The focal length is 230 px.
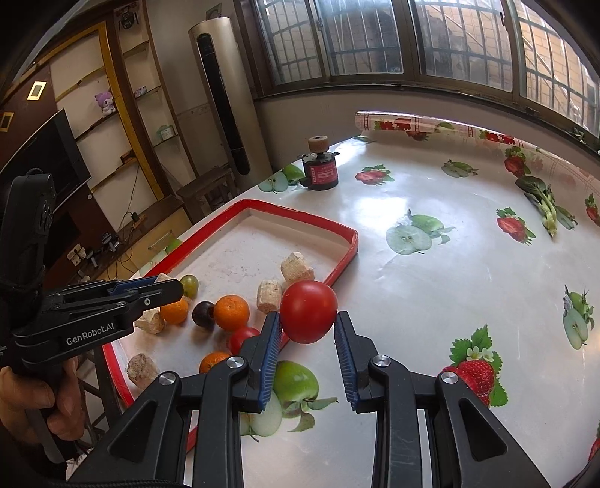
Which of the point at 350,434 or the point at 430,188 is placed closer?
the point at 350,434

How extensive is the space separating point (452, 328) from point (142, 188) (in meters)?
2.224

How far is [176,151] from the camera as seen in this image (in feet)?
5.345

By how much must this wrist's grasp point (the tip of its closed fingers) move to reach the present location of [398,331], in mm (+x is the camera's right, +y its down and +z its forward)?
(82, 29, 60)

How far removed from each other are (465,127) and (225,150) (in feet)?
6.285

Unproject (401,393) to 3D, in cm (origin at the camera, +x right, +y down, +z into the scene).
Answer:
(3.0, 4.2, 5.9)

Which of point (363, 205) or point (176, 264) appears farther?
point (363, 205)

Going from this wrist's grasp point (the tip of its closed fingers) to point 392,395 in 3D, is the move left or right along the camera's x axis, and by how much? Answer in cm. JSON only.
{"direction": "right", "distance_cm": 2.6}

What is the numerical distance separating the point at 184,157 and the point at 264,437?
6.978 feet

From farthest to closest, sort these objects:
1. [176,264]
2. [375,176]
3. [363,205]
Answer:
[375,176], [363,205], [176,264]

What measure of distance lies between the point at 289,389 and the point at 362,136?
0.608 m

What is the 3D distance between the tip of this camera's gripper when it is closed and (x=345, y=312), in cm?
2.6

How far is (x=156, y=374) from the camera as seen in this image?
0.581 feet

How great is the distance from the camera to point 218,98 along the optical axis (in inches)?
55.59

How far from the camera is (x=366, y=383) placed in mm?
71

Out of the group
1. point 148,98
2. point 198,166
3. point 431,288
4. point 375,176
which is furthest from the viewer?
point 198,166

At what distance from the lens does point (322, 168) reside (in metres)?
0.364

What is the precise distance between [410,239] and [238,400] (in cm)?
26.4

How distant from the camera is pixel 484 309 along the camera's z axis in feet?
0.583

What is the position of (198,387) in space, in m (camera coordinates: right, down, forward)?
(-0.037, 0.044, 0.064)

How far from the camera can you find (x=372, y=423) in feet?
0.452

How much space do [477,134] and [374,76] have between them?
1200 mm

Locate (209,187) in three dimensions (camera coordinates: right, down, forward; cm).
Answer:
(-64.5, -47.5, 138.9)

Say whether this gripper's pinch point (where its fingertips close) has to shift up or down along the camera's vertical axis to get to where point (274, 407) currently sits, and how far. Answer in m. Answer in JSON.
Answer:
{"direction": "down", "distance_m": 0.086}

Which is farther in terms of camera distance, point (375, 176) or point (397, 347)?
point (375, 176)

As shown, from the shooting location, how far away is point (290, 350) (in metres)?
0.197

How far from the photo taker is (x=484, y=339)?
0.158 m
